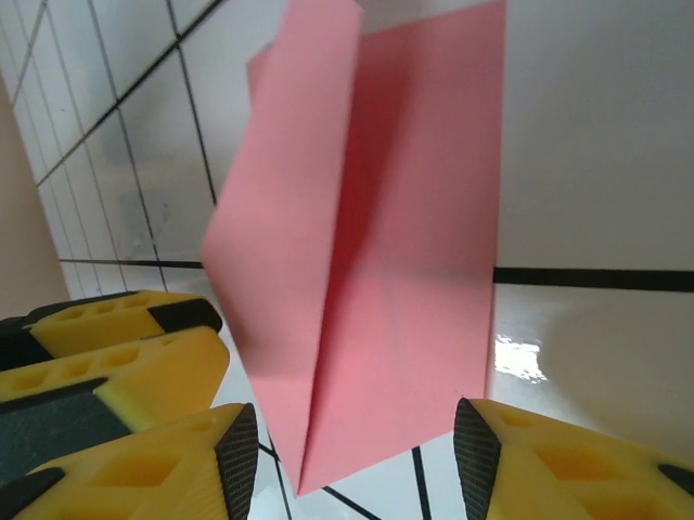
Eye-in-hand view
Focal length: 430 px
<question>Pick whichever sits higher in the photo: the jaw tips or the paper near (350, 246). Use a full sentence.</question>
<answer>The paper near (350, 246) is higher in the photo.</answer>
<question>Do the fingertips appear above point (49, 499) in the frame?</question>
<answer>Yes.</answer>
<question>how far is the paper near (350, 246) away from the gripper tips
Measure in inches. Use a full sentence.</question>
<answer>From the fingertips, the distance to the paper near (350, 246) comes to 2.3in.</answer>
